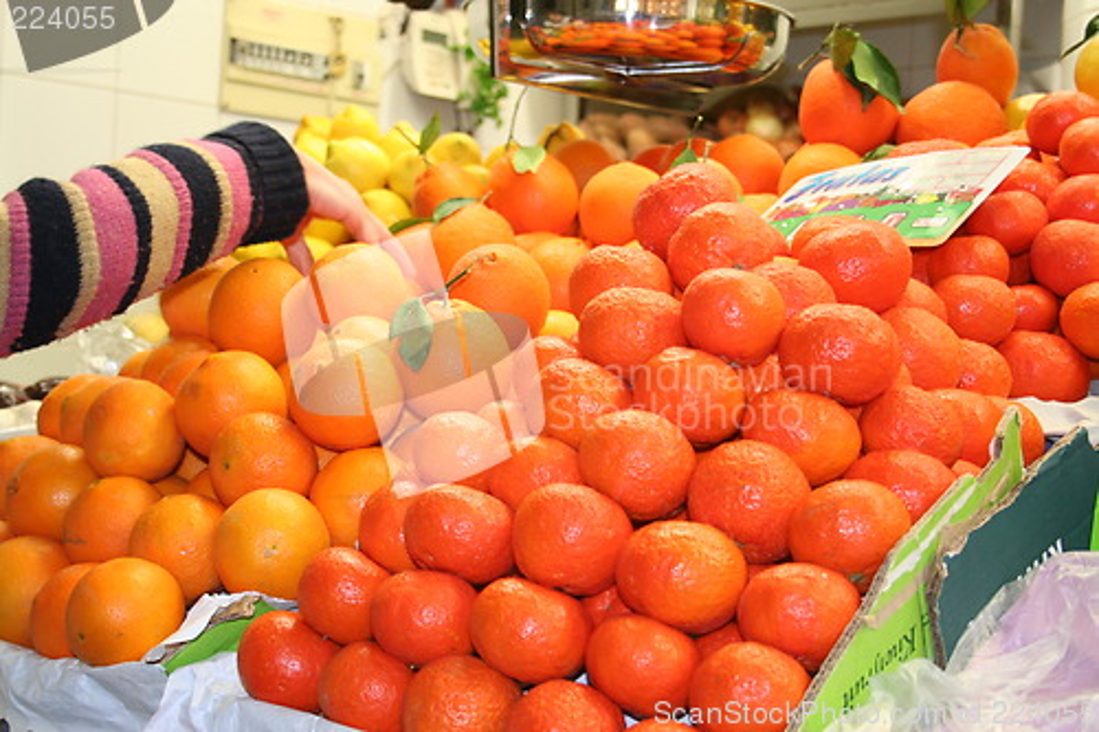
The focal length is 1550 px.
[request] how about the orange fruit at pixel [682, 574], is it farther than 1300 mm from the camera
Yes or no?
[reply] no
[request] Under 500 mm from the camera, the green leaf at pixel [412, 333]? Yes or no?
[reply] no
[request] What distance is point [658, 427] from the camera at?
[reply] 885 mm
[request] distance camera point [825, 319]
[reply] 904 mm
